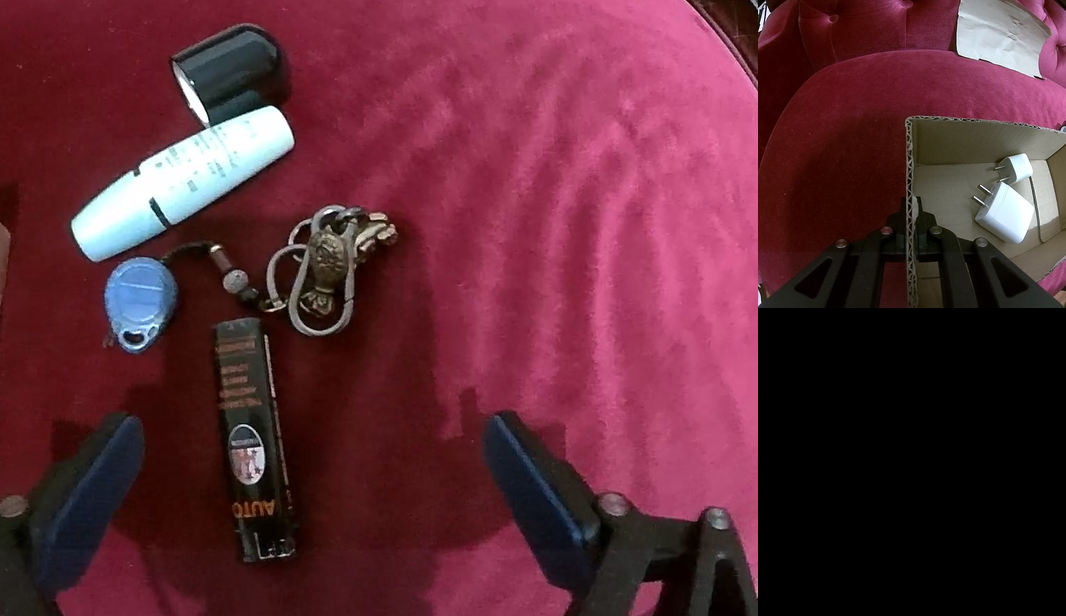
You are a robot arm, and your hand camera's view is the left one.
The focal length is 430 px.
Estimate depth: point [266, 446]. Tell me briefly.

Somewhere near 122mm.

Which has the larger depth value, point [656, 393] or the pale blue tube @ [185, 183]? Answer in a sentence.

The more distant is point [656, 393].

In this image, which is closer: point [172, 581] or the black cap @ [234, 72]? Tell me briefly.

Point [172, 581], I think.

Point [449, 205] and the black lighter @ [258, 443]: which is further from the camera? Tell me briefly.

Point [449, 205], by depth.

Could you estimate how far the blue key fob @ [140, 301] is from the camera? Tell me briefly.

131mm from the camera.

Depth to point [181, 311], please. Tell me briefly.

Looks like 138mm.

